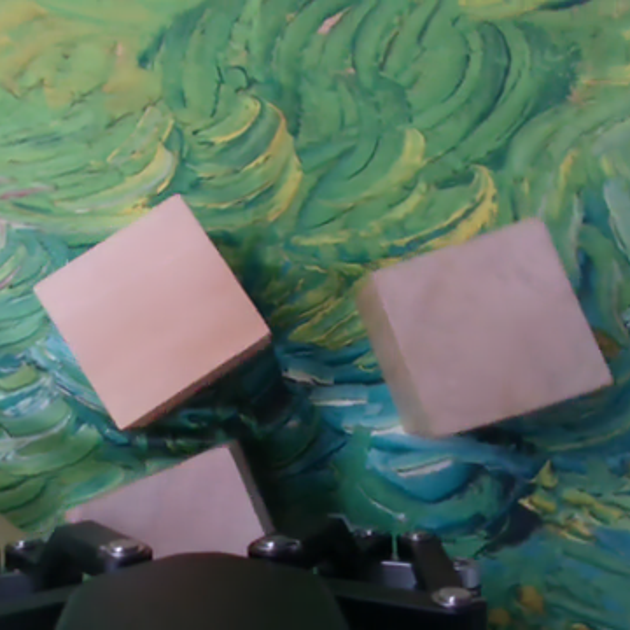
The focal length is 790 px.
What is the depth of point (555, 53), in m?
0.32
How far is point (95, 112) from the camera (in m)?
0.34
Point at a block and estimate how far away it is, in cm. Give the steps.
Pixel: (485, 349)
Edge pixels: (452, 246), (510, 417)
Size in the image = sqrt((510 - 452)^2 + (417 - 246)^2) = 181 px
True size: about 5.7 cm
Distance = focal length * true size / size in the image = 790 * 5.7 / 181 = 24.9 cm
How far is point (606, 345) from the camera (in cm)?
30.7
